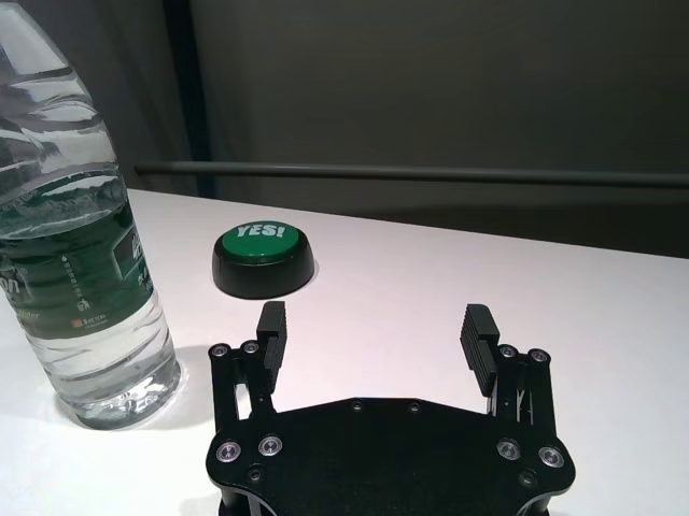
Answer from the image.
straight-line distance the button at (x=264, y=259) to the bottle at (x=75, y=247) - 16 cm.
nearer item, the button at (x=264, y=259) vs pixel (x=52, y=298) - Pixel (x=52, y=298).
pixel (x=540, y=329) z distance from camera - 31 cm.
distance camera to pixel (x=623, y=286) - 35 cm.
